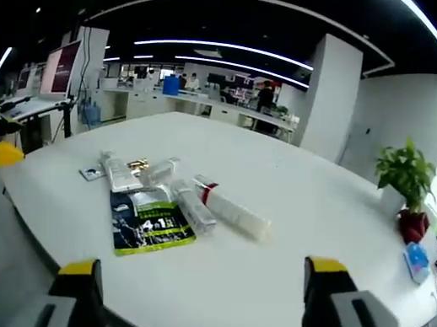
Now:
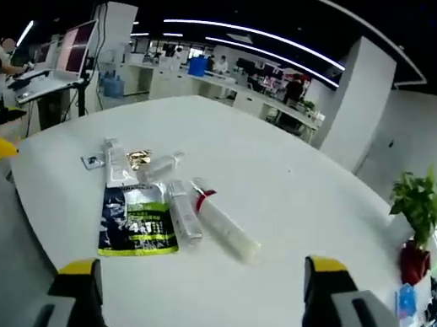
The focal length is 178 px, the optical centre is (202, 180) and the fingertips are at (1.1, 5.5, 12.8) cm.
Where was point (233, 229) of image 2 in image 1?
[243, 213]
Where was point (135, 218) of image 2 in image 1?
[147, 217]
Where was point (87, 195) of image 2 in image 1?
[92, 202]
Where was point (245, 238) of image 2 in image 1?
[255, 217]
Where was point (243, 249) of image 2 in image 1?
[254, 230]
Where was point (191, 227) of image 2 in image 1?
[204, 216]
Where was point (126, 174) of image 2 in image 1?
[128, 180]
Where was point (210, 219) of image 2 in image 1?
[218, 208]
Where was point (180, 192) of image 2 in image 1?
[185, 188]
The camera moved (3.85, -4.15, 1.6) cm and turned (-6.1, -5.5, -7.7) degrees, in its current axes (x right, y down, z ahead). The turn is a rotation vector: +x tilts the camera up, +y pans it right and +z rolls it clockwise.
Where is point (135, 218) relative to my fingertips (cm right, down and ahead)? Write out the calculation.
In image 1: (147, 217)
Lens distortion: small
Without the rotation = (147, 217) rotated by (6.1, 5.5, 7.7) degrees = (163, 191)
Disparity in x = 163 - 135 = 28 px
Pixels from centre = 163 - 202 = -39 px
Depth = (focal length × move right - pixels from centre × move ahead) / disparity = (178 × 3.85 - (-39) × 1.6) / 28 = (685.3 - (-62.4)) / 28 = 747.7 / 28 = 26.7 cm
Right of the camera ≈ -10.8 cm
Down from the camera ≈ 6.1 cm
From the fingertips = (right, down, depth) - fingertips = (-10.8, 6.1, 26.7) - (1.1, 5.5, 12.8) = (-11.9, 0.6, 13.9) cm
Is that point where the fingertips would close? no
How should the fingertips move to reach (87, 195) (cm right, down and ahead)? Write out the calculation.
In image 1: (92, 202)
Lens distortion: too large to triangulate
Estimated depth ≈ 26.7 cm
Right of the camera ≈ -20.5 cm
Down from the camera ≈ 2.5 cm
From the fingertips = (right, down, depth) - fingertips = (-20.5, 2.5, 26.7) - (1.1, 5.5, 12.8) = (-21.6, -3.0, 13.9) cm
Is that point where the fingertips would close? no
